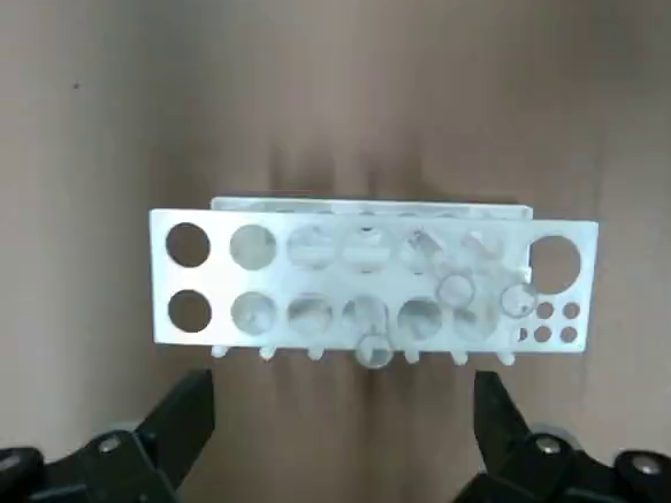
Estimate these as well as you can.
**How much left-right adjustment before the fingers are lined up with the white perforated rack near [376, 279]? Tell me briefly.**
Roughly 10 mm to the right for the white perforated rack near [376, 279].

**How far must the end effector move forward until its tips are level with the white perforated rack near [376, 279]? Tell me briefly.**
71 mm or so.

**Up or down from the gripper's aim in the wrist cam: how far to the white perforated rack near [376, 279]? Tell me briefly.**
19 mm up in the wrist view.

